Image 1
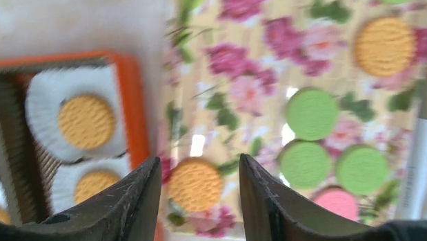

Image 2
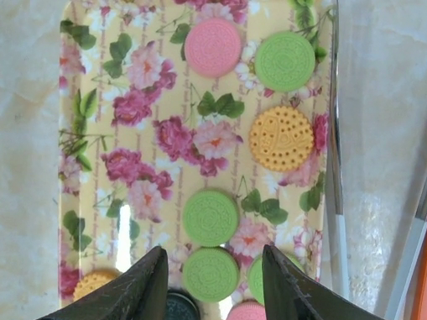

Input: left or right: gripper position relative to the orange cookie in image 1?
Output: left
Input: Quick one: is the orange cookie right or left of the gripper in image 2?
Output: right
